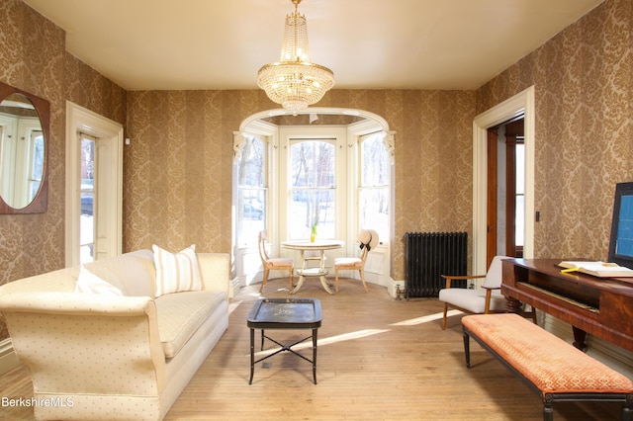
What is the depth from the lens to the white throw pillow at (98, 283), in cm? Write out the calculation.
Edge pixels: (76, 282), (124, 294)
Physical size parallel to the image plane: about 30.3 cm
Size in the image = sqrt((124 - 76)^2 + (294 - 282)^2) = 49 px
Focal length: about 360 px
Distance = focal length * physical size / size in the image = 360 * 30.3 / 49 = 222.6 cm
